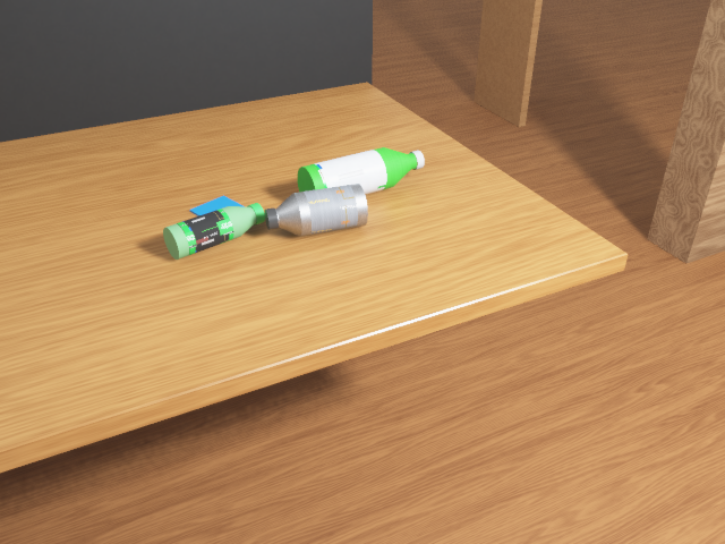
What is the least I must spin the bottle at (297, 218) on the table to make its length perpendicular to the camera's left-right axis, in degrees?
72°
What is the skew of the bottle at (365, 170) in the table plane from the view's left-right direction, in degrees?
30°
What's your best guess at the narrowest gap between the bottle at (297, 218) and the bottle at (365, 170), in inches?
0.4 inches
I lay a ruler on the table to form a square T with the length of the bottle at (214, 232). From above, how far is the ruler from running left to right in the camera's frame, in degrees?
52°
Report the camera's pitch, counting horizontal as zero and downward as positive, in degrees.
34°
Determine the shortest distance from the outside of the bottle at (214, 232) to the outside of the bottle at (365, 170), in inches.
3.3 inches
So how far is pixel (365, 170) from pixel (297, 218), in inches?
6.3 inches
